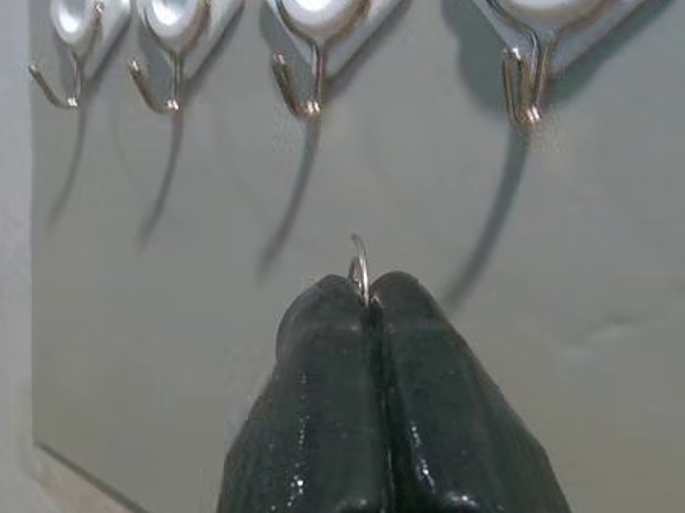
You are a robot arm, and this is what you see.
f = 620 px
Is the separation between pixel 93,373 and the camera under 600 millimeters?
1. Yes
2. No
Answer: 1
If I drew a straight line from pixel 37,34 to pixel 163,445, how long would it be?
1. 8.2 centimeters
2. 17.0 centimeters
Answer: 2
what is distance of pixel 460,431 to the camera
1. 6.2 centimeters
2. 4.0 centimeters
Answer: 1
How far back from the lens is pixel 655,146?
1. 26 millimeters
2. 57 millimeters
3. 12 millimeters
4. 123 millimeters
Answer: 4
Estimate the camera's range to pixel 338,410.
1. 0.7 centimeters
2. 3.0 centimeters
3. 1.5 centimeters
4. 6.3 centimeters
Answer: 4
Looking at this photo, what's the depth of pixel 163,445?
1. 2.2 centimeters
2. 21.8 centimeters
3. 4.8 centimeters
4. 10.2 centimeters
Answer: 2
